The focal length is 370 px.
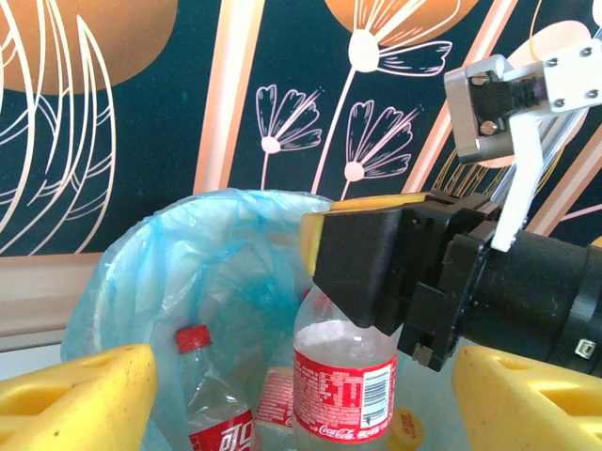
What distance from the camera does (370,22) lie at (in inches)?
16.99

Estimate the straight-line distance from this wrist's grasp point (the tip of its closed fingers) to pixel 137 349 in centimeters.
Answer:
4.0

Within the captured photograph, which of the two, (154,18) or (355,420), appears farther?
(154,18)

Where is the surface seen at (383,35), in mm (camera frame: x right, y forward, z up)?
(102, 448, 234)

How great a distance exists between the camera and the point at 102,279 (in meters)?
0.198

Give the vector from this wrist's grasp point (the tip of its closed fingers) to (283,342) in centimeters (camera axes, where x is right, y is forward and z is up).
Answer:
(-1.7, 27.0, -7.8)

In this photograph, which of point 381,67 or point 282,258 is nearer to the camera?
point 282,258

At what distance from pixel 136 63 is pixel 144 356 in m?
0.354

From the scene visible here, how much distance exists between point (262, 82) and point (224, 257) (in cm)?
21.8

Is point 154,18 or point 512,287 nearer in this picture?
point 512,287

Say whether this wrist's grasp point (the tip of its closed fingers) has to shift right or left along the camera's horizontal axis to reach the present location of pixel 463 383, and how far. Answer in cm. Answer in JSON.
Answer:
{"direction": "right", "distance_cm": 3.8}

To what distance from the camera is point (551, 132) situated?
0.680 m

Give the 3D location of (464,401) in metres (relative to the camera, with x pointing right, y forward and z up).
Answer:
(0.040, 0.089, -0.042)

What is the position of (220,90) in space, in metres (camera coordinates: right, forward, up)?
(-0.087, 0.408, 0.151)

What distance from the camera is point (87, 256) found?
1.522 ft

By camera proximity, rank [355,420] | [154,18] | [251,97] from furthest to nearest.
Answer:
[251,97], [154,18], [355,420]

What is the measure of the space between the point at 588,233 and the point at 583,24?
341mm

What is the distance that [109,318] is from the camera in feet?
0.626

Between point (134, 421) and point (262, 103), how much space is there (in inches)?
15.85

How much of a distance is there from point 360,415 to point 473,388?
0.444ft

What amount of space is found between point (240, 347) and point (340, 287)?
0.216 m

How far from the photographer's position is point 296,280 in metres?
0.364

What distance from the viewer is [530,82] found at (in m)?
0.136

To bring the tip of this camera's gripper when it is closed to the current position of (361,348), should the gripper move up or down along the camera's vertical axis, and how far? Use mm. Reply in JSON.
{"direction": "down", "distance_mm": 31}

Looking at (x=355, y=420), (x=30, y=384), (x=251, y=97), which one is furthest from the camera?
(x=251, y=97)

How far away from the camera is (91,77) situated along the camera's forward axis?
35.1 centimetres

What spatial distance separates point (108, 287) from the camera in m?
0.198
